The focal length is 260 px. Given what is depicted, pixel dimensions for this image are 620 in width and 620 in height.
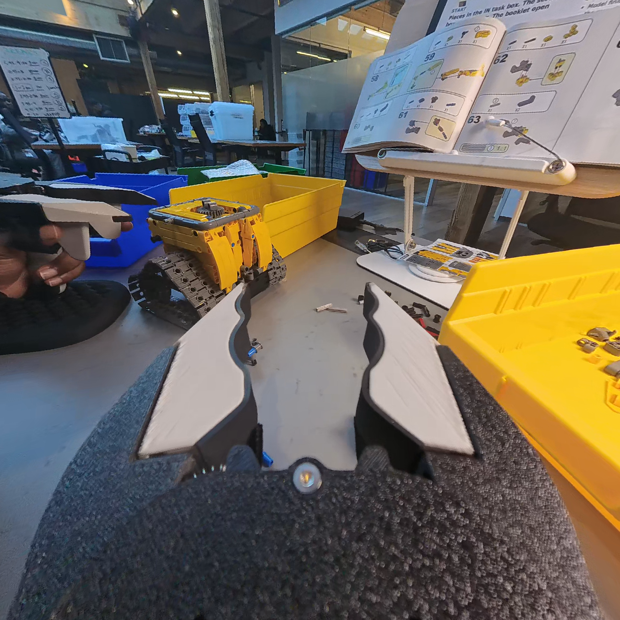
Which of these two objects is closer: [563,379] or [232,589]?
[232,589]

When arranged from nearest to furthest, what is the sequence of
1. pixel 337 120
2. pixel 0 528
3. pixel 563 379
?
pixel 0 528 → pixel 563 379 → pixel 337 120

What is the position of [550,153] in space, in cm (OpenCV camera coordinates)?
(22.9, -14.9, 24.8)

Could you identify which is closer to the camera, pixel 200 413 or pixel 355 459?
pixel 200 413

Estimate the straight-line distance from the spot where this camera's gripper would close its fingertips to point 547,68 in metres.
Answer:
0.336

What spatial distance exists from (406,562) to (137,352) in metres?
0.294

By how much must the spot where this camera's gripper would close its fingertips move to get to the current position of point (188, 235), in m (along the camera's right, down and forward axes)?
(-0.122, -0.061, 0.109)

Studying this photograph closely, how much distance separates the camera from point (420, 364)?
3.27 inches

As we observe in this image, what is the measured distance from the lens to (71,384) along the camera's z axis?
0.230 meters

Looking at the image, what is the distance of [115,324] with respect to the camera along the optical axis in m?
0.304

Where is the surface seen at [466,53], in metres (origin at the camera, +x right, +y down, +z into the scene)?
(0.170, -0.279, 0.282)

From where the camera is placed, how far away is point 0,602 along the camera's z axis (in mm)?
124

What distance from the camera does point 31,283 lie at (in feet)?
0.954

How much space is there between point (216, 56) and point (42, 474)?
19.725 feet

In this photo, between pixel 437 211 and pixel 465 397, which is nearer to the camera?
pixel 465 397

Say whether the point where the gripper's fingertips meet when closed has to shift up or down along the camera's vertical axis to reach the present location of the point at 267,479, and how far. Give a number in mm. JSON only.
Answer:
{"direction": "down", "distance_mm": 48}

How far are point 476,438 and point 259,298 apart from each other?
1.035 feet

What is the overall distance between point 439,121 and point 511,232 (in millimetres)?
163

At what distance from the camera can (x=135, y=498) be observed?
52 millimetres

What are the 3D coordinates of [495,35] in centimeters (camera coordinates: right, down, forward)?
(19.5, -28.9, 27.3)

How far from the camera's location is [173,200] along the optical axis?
458 millimetres

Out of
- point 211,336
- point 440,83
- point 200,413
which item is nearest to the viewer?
point 200,413

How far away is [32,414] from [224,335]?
0.756 feet

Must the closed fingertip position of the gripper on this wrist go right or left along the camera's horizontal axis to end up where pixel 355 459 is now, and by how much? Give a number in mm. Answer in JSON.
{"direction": "right", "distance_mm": 31}

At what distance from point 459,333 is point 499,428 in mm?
169

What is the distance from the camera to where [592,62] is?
233 mm

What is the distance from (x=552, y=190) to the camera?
25.7 cm
